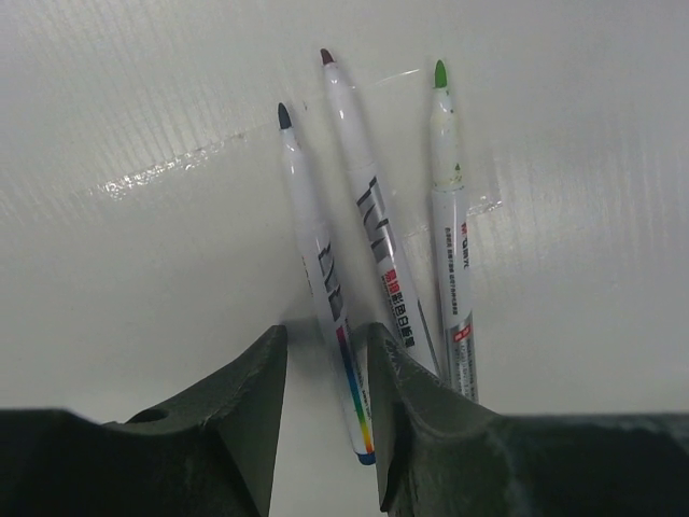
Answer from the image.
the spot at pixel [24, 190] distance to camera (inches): 5
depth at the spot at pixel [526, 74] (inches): 5
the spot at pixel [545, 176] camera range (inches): 5
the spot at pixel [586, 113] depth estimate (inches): 5
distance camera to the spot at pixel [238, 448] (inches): 3
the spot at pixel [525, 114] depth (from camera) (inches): 5
